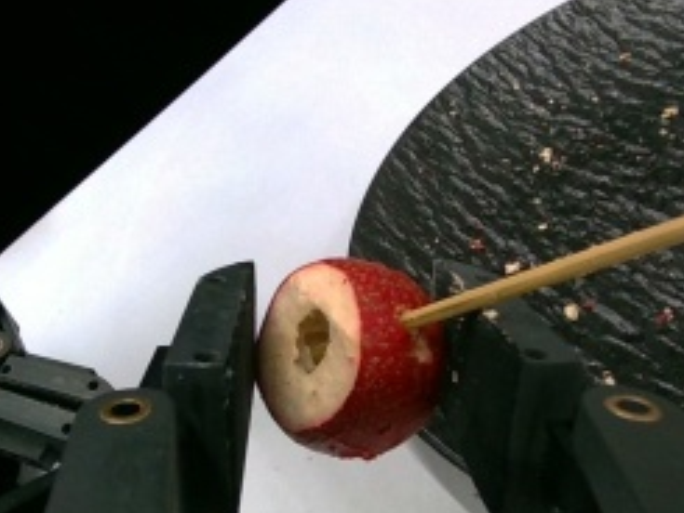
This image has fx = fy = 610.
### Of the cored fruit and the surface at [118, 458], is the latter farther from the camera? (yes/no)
no

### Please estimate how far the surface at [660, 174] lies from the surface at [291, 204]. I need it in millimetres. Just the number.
168

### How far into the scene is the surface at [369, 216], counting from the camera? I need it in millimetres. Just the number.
224

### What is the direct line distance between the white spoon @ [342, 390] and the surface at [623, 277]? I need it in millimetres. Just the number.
no white spoon in view

